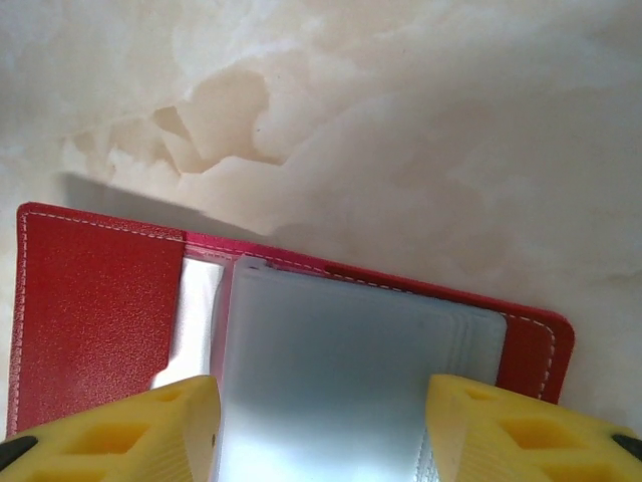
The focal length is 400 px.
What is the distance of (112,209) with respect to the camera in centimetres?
13.1

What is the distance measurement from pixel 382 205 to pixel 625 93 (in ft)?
0.174

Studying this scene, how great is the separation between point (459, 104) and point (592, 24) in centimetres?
2.8

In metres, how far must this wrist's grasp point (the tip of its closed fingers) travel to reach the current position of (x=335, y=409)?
0.006

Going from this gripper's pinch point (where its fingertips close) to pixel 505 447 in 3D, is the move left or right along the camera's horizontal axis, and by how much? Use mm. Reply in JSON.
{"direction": "right", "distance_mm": 28}

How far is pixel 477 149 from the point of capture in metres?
0.088

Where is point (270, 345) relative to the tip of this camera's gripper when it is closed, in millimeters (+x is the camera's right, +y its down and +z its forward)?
(-13, -10, 6)

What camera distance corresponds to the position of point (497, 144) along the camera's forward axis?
0.086 m

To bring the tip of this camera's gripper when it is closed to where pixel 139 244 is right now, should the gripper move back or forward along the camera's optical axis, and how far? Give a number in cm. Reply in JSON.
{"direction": "forward", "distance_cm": 2.1}

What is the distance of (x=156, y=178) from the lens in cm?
12.2

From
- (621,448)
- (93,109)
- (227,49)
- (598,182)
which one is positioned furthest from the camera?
(93,109)

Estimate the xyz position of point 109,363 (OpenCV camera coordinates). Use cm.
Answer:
(-6.6, 3.7, 12.3)

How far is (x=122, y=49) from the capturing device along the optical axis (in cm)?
12.1

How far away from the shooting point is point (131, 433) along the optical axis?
2.83 inches

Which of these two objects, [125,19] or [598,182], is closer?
[598,182]

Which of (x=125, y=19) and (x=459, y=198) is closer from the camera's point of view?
(x=459, y=198)

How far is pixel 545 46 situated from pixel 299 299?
7.6 cm

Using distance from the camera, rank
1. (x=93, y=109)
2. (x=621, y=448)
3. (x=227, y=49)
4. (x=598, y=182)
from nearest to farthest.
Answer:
(x=621, y=448)
(x=598, y=182)
(x=227, y=49)
(x=93, y=109)

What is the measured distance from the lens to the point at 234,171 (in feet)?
0.367

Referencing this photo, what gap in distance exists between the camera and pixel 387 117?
94mm

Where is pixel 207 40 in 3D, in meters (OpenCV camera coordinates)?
(-0.032, -0.057, 0.109)

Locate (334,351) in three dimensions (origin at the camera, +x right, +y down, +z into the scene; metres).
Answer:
(0.003, 0.026, 0.095)

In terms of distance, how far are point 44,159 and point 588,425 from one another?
0.174 m

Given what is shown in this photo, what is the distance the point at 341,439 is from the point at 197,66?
4.24 inches

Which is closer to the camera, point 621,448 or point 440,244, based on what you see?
point 621,448

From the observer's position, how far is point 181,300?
0.113 meters

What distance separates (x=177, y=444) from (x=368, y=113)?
0.081m
